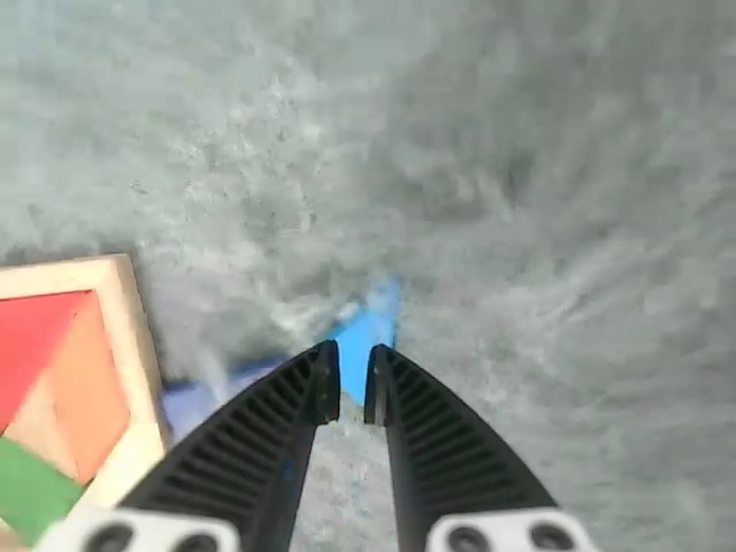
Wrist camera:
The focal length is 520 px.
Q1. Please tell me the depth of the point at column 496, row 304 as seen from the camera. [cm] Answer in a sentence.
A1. Measured from the camera, the point at column 496, row 304 is 16.9 cm away.

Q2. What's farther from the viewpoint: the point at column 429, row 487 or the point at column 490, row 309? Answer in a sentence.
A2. In this photo, of the point at column 429, row 487 and the point at column 490, row 309, the more distant one is the point at column 490, row 309.

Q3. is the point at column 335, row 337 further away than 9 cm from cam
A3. yes

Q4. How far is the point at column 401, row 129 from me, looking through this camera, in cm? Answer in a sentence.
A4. The camera's distance to the point at column 401, row 129 comes out to 15.6 cm.

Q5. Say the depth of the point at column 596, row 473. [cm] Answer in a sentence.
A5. Seen from the camera, the point at column 596, row 473 lies at a depth of 18.0 cm.

